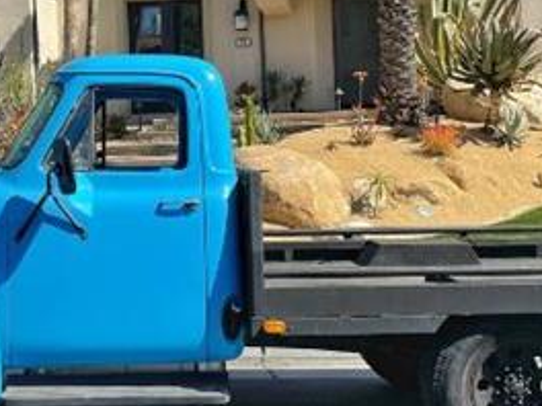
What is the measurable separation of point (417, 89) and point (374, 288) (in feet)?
33.5

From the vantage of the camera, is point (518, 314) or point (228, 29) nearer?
point (518, 314)

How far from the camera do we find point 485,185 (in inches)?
531

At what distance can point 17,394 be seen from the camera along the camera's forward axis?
5.23 metres

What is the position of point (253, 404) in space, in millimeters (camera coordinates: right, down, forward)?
(-111, 1219, 6904)

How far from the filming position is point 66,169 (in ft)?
16.5

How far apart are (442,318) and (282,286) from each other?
764mm

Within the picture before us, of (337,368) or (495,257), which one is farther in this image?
(337,368)

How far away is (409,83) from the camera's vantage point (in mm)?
15047

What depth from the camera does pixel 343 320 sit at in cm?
537

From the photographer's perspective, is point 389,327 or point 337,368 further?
point 337,368

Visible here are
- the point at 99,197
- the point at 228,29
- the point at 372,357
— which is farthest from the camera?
the point at 228,29

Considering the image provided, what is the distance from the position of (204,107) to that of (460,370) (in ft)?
5.72

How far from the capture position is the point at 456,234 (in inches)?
270

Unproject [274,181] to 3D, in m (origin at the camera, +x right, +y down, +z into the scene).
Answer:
(0.03, -0.24, 12.05)

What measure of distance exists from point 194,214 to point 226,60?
16.4m

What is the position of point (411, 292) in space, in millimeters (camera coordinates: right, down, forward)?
(656, 413, 5333)

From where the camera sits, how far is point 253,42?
21227mm

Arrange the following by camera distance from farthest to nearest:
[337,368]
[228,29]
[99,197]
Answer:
[228,29], [337,368], [99,197]

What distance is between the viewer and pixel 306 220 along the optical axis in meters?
11.9

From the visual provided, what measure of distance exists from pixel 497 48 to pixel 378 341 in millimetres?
9333

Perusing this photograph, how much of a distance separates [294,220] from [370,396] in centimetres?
491

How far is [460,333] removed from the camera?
551 cm
